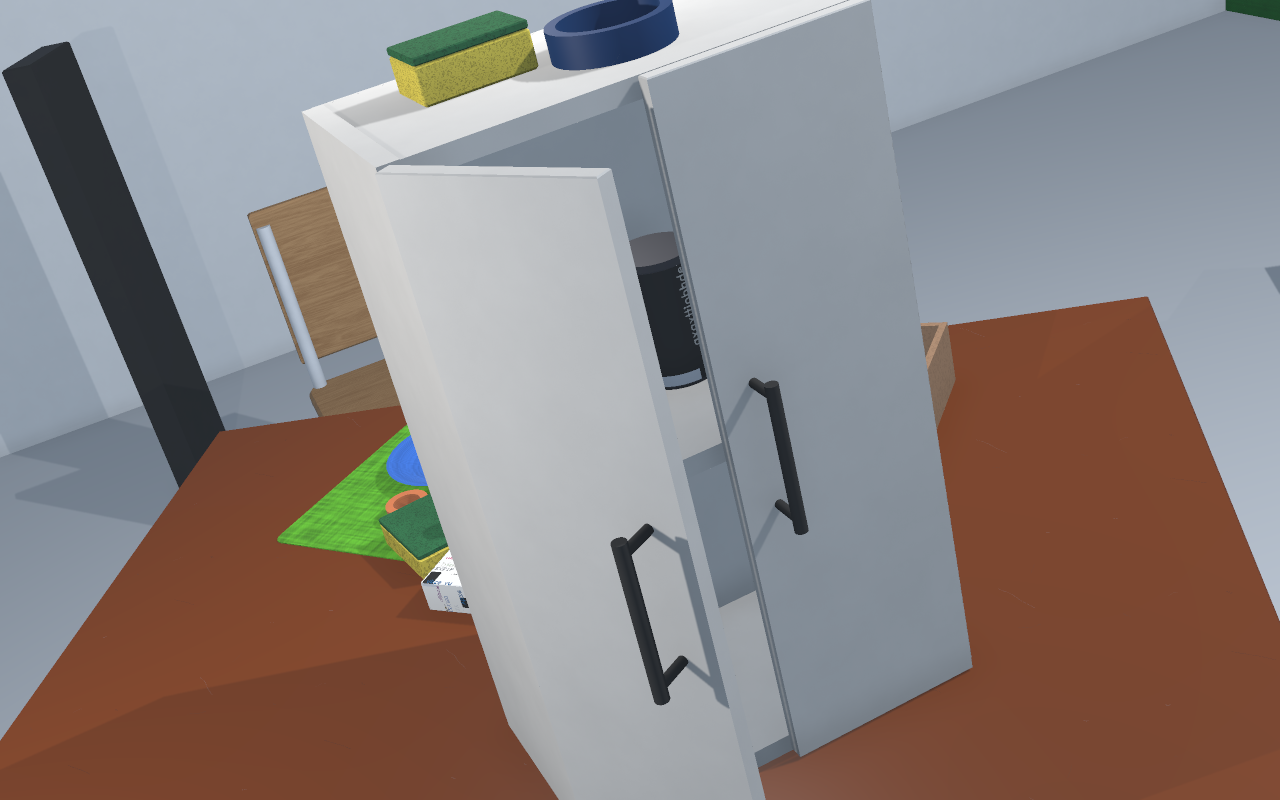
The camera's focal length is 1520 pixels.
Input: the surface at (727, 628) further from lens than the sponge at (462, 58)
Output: Yes.
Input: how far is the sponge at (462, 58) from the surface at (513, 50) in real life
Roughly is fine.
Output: Just about 4 centimeters.
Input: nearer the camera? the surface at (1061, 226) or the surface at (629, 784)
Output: It looks like the surface at (629, 784) is nearer.
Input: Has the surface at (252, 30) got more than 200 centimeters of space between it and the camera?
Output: Yes.
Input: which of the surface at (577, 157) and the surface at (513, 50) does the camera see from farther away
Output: That's the surface at (577, 157).
